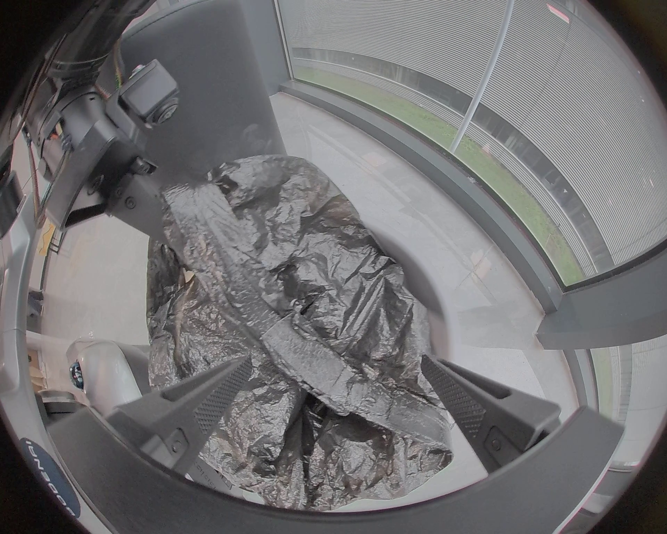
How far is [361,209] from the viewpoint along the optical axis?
1.374 ft
